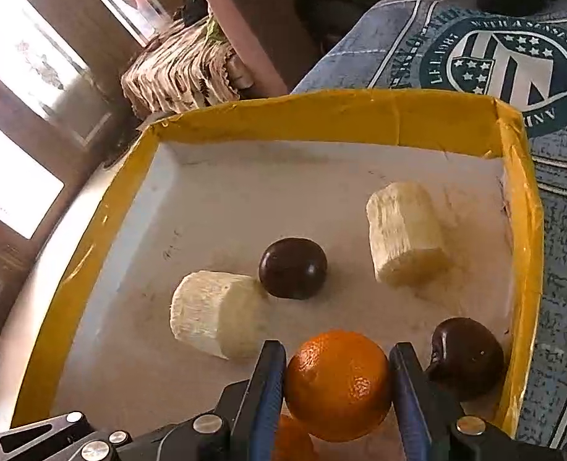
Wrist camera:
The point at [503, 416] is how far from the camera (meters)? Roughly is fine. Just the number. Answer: 0.08
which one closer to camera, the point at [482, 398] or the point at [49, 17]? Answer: point at [482, 398]
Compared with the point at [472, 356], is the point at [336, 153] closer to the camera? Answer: nope
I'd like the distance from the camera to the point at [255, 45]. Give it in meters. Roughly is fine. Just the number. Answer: 1.18
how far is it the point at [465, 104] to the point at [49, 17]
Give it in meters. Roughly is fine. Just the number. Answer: 3.07
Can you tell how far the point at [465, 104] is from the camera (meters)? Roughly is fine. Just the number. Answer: 0.14
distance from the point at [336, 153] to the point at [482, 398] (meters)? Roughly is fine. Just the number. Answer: 0.14
